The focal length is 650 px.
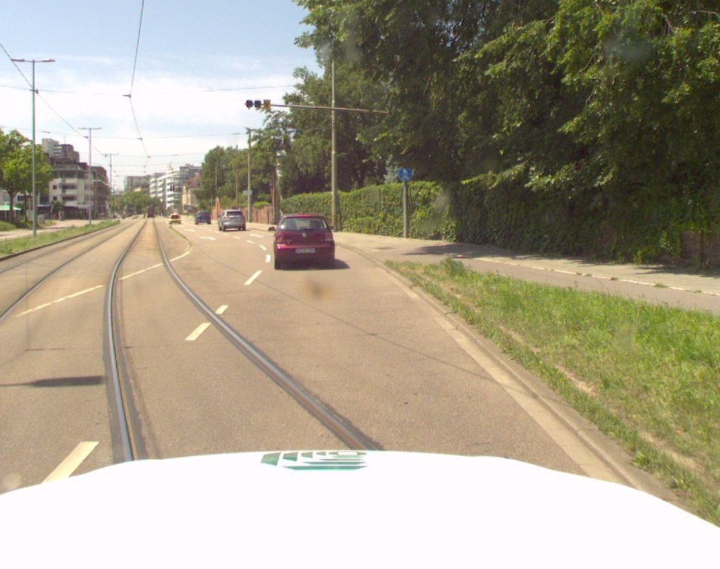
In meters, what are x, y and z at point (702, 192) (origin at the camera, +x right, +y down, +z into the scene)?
(6.98, -1.94, 13.96)

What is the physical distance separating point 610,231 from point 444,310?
28.7 ft

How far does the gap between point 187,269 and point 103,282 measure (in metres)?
3.44

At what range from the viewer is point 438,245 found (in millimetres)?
23654

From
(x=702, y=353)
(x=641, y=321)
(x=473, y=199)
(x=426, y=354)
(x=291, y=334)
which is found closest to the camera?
(x=702, y=353)

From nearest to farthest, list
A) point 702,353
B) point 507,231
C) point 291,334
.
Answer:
1. point 702,353
2. point 291,334
3. point 507,231

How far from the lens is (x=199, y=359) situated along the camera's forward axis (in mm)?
7136

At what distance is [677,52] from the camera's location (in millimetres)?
12108

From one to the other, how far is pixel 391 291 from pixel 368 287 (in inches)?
32.6

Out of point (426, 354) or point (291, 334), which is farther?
point (291, 334)

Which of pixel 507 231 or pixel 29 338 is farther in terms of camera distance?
pixel 507 231

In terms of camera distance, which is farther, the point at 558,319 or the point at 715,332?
the point at 558,319

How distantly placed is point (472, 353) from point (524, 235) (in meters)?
13.3

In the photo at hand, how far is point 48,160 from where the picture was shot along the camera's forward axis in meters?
70.7

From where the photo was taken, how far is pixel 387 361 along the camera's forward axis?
6.91 m

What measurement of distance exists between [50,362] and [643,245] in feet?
44.1

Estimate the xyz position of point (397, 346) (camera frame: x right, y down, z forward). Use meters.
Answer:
(0.38, 0.67, 7.60)

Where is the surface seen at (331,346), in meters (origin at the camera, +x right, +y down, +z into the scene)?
(-0.38, 0.69, 7.78)

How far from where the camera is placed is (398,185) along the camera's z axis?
99.6 feet

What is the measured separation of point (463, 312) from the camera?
9195 mm

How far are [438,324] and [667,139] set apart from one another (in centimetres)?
802

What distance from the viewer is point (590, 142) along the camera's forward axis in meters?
15.3

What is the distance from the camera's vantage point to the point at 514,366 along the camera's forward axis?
6376 millimetres
